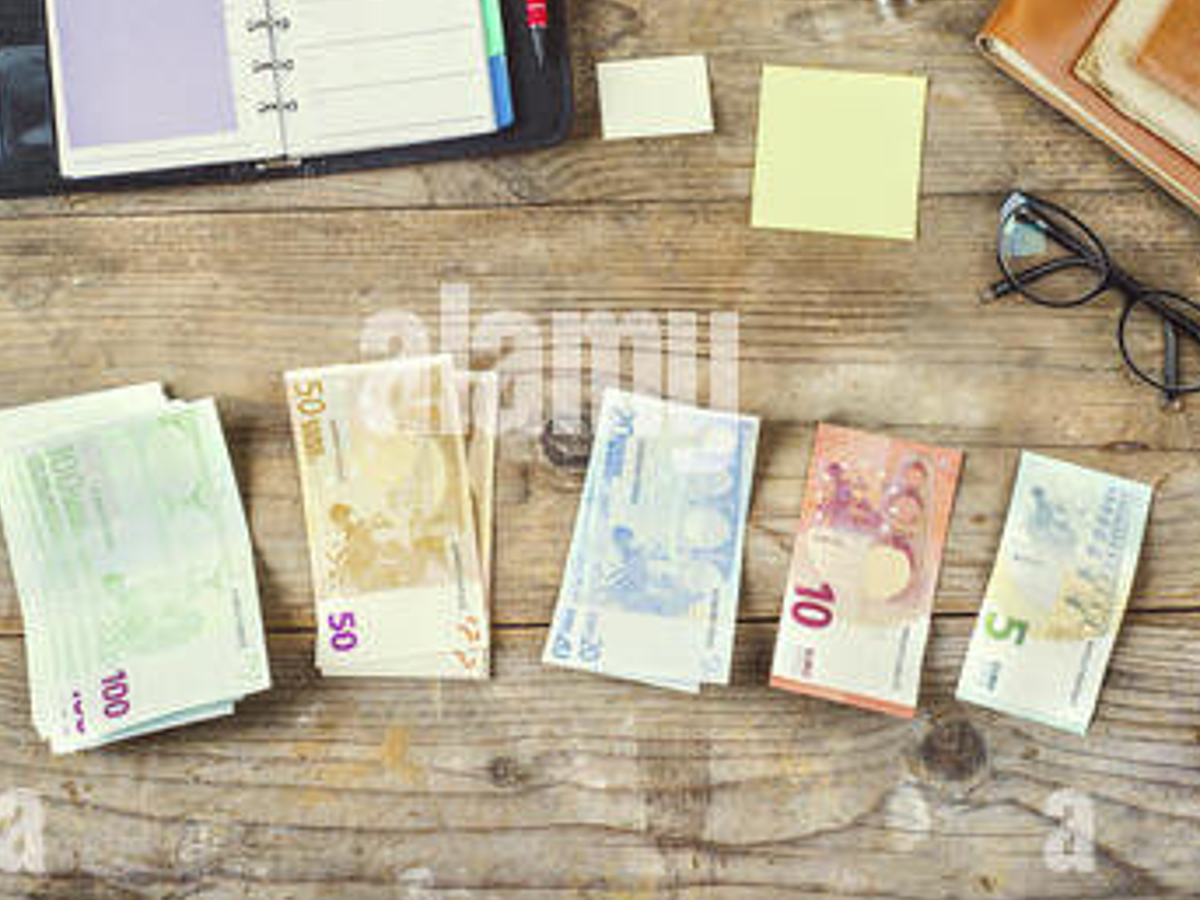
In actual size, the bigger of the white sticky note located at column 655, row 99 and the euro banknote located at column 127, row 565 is the euro banknote.
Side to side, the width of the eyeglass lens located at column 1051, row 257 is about 0.057 m.
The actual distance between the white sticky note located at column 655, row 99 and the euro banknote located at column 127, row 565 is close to 0.325 m.
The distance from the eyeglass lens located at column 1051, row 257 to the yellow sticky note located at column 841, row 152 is 0.109 m.
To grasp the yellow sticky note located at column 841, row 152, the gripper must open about 0.080 m.
